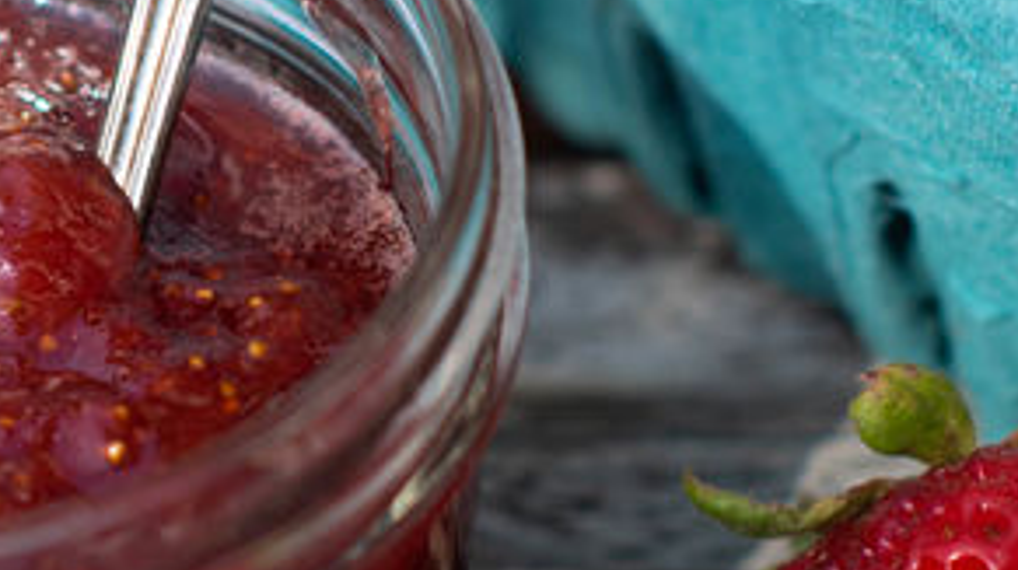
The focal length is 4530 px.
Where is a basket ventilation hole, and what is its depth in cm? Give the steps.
Location: (669, 106)
Endpoints: (620, 1), (711, 204)
Size in pixels = √((711 − 620)² + (204 − 1)²) = 222 px
Physical size ≈ 1.6 cm
Depth = focal length × physical size / size in pixels = 4530 × 1.6 / 222 = 32.6 cm
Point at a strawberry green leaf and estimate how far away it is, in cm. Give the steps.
Location: (781, 512)
Endpoints: (697, 508), (890, 487)
Size in pixels = √((890 − 697)² + (508 − 487)²) = 194 px
Physical size ≈ 1.1 cm
Depth = focal length × physical size / size in pixels = 4530 × 1.1 / 194 = 25.7 cm
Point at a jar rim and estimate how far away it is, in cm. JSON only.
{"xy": [8, 536], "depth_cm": 23.1}
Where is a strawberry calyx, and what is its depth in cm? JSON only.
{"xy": [949, 428], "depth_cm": 26.6}
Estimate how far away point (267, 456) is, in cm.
23.8
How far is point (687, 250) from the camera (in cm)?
33.1
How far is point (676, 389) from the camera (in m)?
0.317
